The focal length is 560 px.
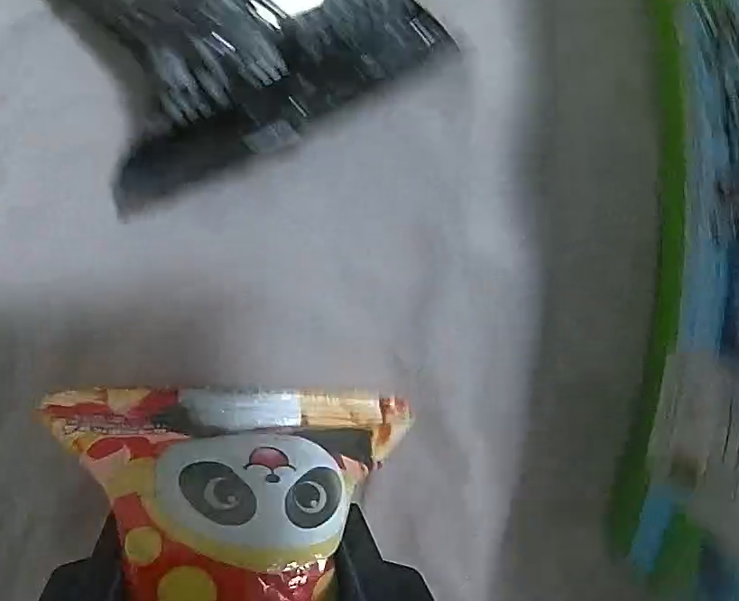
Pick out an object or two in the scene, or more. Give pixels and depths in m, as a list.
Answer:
- panda packet (239, 567): 0.079 m

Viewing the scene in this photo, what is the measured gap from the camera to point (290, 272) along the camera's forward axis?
0.14 m

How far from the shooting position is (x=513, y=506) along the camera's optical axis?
15.9 cm

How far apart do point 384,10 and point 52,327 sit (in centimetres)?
12.2

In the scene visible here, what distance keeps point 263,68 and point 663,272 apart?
132 millimetres

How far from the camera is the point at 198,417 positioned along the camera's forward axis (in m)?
0.11

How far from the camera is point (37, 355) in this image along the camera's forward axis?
12.8 centimetres

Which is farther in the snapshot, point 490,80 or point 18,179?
point 490,80

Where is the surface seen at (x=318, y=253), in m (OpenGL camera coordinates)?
(-0.013, 0.012, -0.141)

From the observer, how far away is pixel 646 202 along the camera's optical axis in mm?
160

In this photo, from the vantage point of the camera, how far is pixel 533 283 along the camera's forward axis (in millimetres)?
154

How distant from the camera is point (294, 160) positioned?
138mm

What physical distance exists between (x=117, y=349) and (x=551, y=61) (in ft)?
0.49

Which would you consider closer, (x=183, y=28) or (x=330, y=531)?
(x=330, y=531)

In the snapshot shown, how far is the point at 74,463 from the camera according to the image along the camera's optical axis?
0.13 meters

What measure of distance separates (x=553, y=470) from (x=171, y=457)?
0.390 feet

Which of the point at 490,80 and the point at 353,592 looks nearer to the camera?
the point at 353,592

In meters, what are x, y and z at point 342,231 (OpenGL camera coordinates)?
(-0.007, 0.018, -0.142)
